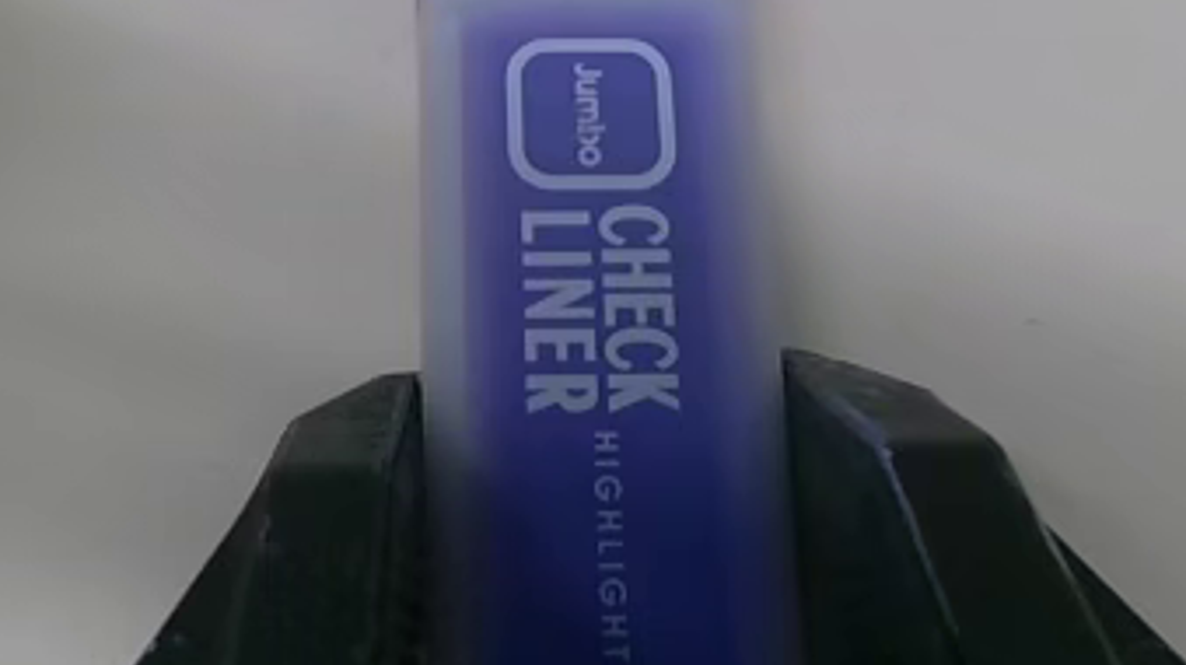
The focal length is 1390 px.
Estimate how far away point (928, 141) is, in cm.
12.2
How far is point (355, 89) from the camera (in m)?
0.122
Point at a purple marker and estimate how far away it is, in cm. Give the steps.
Pixel: (593, 474)
Edges: (426, 349), (779, 347)
Span in the image = sqrt((779 - 426)^2 + (349 - 347)^2) = 353 px
Actual span: about 2.3 cm
Distance = focal length * actual span / span in the image = 1390 * 2.3 / 353 = 9.1 cm
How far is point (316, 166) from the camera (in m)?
0.119
